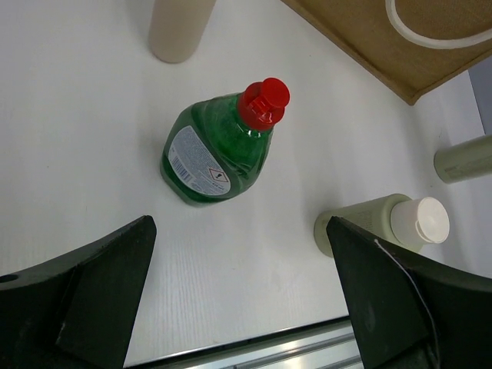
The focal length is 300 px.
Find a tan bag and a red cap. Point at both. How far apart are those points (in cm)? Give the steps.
Tan bag: at (410, 68), depth: about 50.6 cm
Red cap: at (264, 100), depth: about 18.1 cm
Difference across the image: about 30.8 cm
Depth difference = 50.6 - 18.1 = 32.5 cm
Total distance = sqrt(difference across the image^2 + depth difference^2) = sqrt(30.8^2 + 32.5^2) = 44.8 cm
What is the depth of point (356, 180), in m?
0.474
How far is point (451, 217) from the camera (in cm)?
55.9
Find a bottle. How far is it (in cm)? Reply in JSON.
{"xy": [217, 144], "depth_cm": 22.2}
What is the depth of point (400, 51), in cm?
48.3
